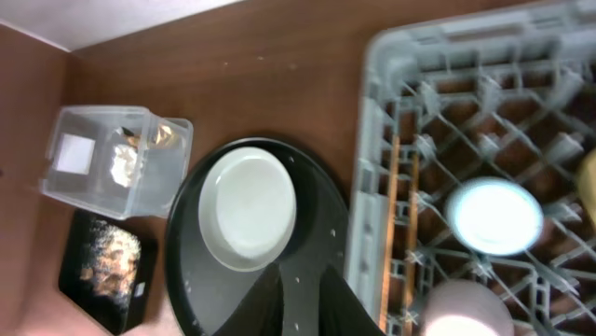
1. How far forward, along the gripper's axis, is the wooden stick at pixel (394, 169) from the tips of the jaws?
25.5 cm
2. Sideways, where's the wooden stick at pixel (394, 169) compared to the fingertips?
11.6 cm right
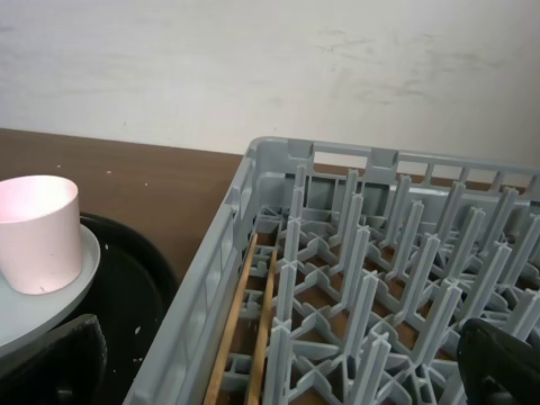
3. How far forward, along the gripper's axis, is the wooden stick at pixel (217, 372) from the tips of the jaws?
10.5 cm
4. Sideways, where's the pink cup at pixel (23, 209) compared to the fingertips?
22.5 cm left
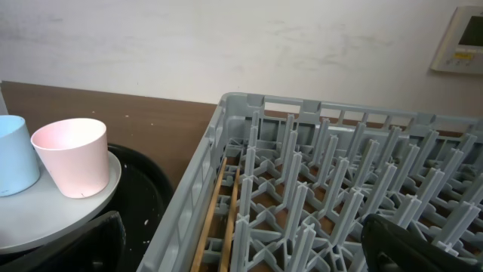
5. How far forward, along the gripper's axis, is the light-blue cup at pixel (19, 166) from the tips of the jaws?
18.8 cm
6. Sideways, where's the light-blue cup at pixel (19, 166) compared to the fingertips?
27.9 cm left
